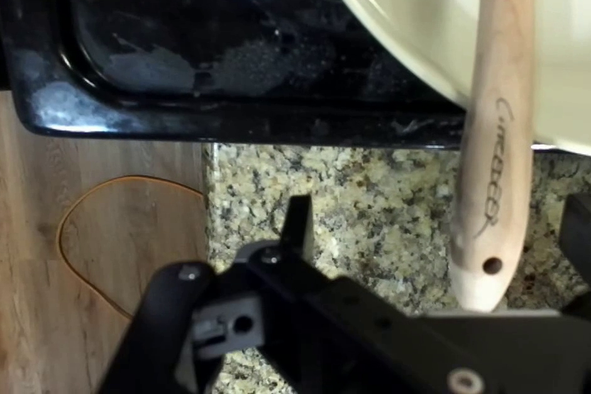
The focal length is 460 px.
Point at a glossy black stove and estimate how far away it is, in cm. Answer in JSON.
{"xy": [182, 39], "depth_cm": 20.4}
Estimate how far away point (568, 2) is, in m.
0.192
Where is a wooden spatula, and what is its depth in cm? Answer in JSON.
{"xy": [492, 200], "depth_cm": 13.3}
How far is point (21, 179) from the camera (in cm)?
116.5
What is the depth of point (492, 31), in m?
0.133
